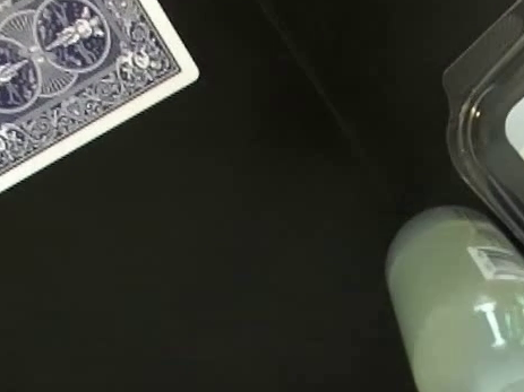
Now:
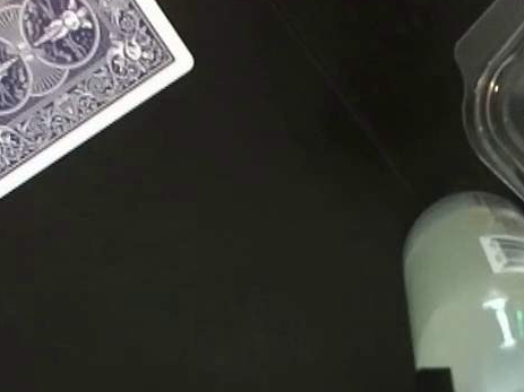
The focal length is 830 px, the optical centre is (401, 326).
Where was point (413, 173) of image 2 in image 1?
[397, 187]
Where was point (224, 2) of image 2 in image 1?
[231, 20]
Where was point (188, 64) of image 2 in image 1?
[193, 75]
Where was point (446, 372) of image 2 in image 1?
moved
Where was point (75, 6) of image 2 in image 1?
[88, 15]
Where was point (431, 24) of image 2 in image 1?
[421, 52]
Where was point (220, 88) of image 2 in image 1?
[221, 99]
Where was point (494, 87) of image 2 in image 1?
[475, 113]
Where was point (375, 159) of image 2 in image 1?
[363, 173]
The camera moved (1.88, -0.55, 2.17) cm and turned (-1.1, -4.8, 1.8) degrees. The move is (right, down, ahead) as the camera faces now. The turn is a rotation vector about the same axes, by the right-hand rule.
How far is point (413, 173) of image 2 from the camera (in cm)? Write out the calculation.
Same point in image 1: (397, 187)
Lens distortion: small
Corrected for the turn = (397, 187) rotated by (1.1, 4.8, -1.8) degrees = (462, 169)
Disparity in x = 462 − 413 = 49 px
Pixels from centre = 462 − 401 = 61 px
Depth = (focal length × move right − pixels from centre × move ahead) ÷ disparity = (830 × 1.88 − 61 × 2.17) ÷ 49 = (1560.4 − 132.37) ÷ 49 = 1428.03 ÷ 49 = 29.1 cm
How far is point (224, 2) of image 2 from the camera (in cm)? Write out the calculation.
Same point in image 1: (231, 20)
Lens distortion: small
Corrected for the turn = (231, 20) rotated by (1.1, 4.8, -1.8) degrees = (292, 11)
Disparity in x = 292 − 224 = 68 px
Pixels from centre = 292 − 401 = -109 px
Depth = (focal length × move right − pixels from centre × move ahead) ÷ disparity = (830 × 1.88 − (-109) × 2.17) ÷ 68 = (1560.4 − (-236.53)) ÷ 68 = 1796.93 ÷ 68 = 26.4 cm
